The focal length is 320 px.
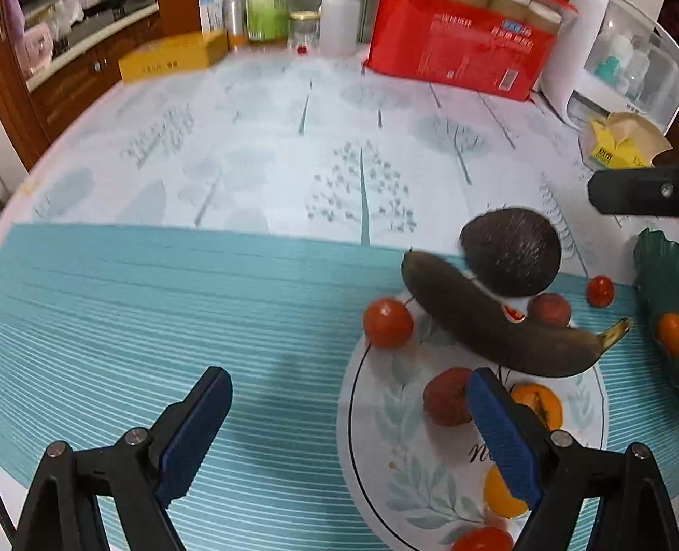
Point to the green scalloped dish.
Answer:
(659, 266)

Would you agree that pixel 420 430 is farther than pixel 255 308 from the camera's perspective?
No

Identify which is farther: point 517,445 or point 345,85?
point 345,85

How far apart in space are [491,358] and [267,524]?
0.15 m

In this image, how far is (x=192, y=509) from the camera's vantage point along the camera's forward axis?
0.12 metres

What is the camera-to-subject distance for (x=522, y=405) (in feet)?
0.26

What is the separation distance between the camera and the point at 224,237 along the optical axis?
215 mm

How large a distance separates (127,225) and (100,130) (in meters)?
0.22

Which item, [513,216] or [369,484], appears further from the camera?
[513,216]

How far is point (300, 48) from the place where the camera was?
429mm

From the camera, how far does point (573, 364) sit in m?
0.15

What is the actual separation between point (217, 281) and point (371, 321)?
10.3 centimetres

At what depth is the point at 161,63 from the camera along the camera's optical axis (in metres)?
0.37

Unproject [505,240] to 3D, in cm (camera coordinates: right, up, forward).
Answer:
(10.1, 2.2, 17.5)

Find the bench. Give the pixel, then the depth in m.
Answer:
(244, 168), 0.257 m

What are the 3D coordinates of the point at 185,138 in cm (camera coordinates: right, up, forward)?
(-16.1, 14.3, 28.2)

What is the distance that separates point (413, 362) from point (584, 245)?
0.22 metres

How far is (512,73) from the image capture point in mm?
364

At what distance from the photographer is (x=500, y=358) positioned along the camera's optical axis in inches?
6.41
